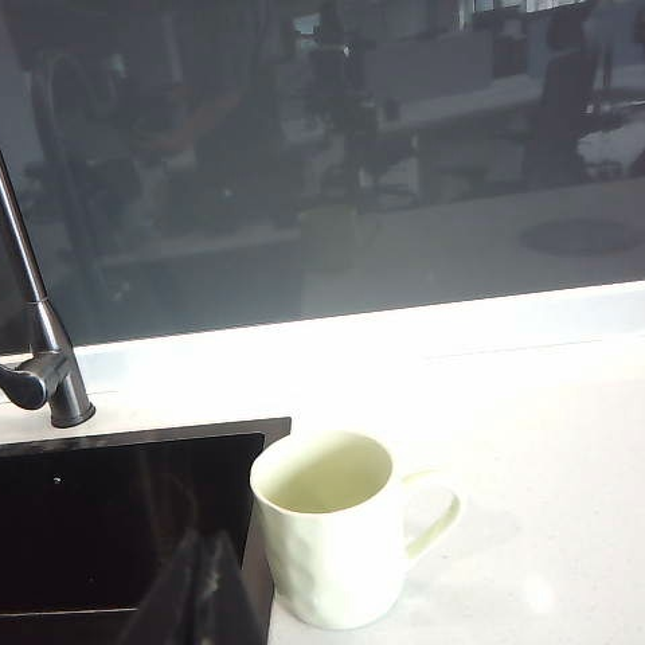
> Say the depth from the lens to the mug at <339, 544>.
about 34.1 centimetres
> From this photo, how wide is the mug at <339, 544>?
about 11.5 centimetres
